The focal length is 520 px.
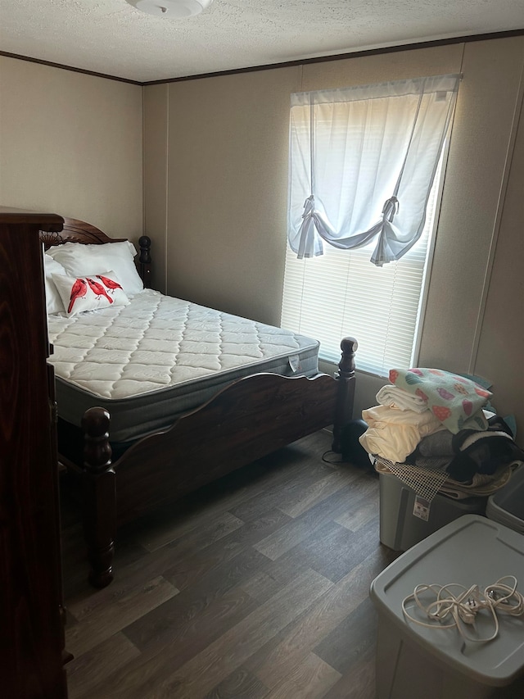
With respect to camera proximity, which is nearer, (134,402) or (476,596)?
(476,596)

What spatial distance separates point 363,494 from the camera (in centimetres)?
276

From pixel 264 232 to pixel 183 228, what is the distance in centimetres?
84

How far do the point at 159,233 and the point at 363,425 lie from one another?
237 cm

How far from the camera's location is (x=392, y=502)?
2.25m

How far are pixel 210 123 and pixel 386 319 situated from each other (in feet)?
6.31

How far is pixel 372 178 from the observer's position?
287 cm

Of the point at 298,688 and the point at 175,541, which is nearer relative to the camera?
the point at 298,688

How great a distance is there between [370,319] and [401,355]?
281 mm

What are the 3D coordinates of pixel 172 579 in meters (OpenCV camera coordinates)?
(-0.35, 0.91, 2.07)

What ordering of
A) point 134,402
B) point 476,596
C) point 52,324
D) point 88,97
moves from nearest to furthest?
1. point 476,596
2. point 134,402
3. point 52,324
4. point 88,97

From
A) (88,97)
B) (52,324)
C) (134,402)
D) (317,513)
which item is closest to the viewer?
(134,402)

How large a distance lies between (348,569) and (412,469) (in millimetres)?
505

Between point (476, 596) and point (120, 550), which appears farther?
point (120, 550)

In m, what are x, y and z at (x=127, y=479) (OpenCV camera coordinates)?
(-0.53, 0.51, 2.05)

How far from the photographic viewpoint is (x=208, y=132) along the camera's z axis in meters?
3.76

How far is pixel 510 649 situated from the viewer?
1.31 m

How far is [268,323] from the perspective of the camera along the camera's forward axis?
3.67 meters

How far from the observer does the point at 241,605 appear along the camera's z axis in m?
1.96

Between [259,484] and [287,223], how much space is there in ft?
5.35

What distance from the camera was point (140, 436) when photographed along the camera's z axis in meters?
2.19

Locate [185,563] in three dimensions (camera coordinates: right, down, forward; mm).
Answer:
(-315, 879, 2158)

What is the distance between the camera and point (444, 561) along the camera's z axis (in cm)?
161
